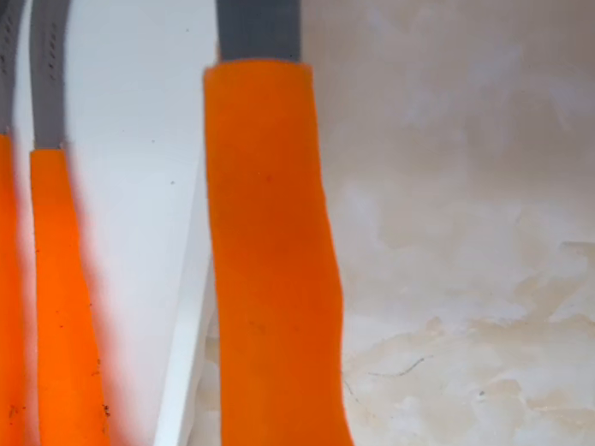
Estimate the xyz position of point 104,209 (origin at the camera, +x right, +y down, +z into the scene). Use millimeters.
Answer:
(-83, -5, 253)

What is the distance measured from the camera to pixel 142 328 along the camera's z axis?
248mm

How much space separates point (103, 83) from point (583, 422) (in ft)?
0.778

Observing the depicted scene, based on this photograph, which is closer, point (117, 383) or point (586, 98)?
point (586, 98)

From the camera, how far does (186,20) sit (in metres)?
0.248

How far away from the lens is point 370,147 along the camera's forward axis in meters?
0.238

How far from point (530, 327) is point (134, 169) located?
0.573 feet

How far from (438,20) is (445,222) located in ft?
0.243

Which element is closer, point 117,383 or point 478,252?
point 478,252

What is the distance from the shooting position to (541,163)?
0.226 m

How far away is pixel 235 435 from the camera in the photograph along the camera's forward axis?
0.268ft

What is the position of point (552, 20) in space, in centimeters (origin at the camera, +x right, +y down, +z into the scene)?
(9.8, -7.1, 22.7)

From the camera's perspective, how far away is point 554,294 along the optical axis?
223 mm

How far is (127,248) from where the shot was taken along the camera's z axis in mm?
250

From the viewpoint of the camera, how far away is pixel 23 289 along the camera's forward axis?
0.834ft

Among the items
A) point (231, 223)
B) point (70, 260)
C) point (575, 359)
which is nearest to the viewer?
point (231, 223)
